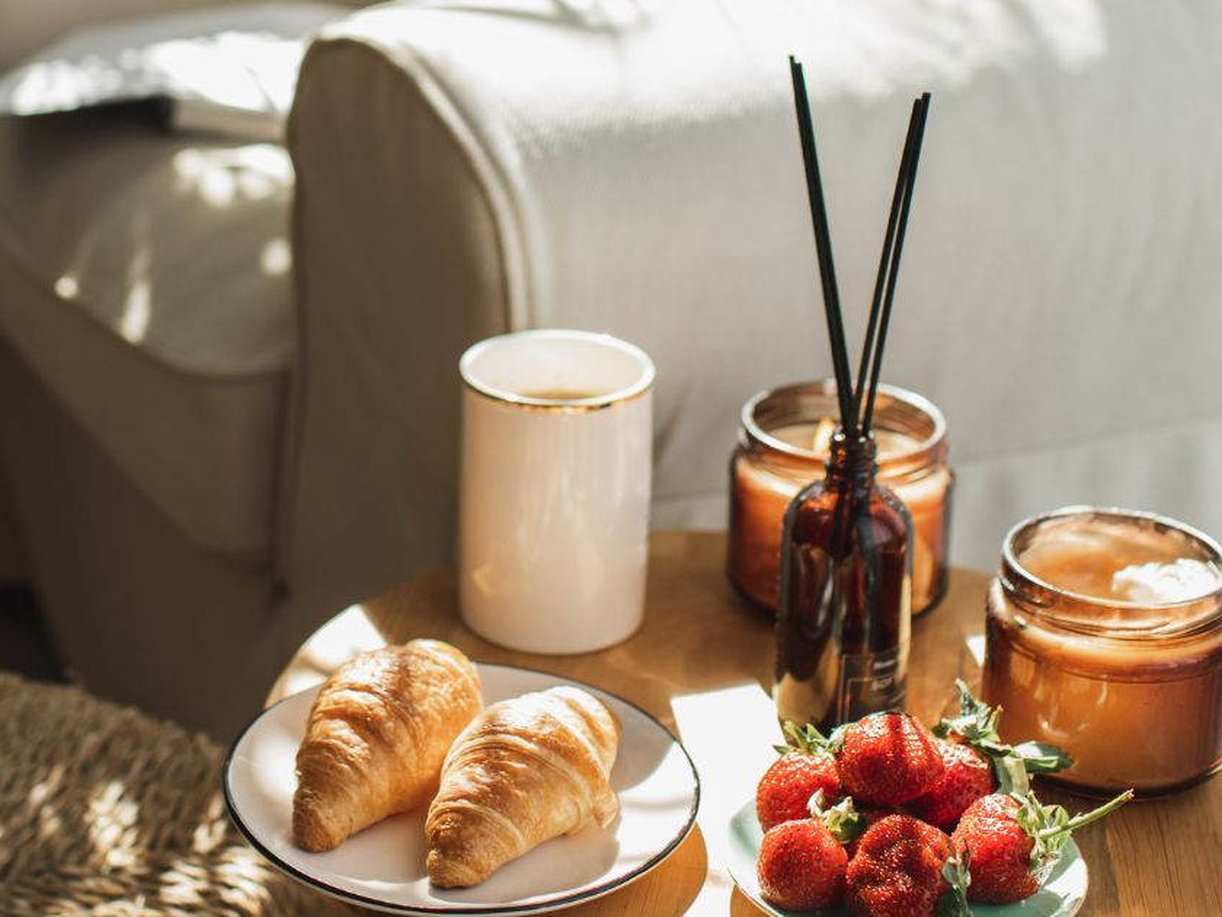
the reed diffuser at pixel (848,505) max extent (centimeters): 23.5
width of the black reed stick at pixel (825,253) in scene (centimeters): 0.5
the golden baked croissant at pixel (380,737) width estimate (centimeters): 5.1
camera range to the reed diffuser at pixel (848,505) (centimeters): 90.6
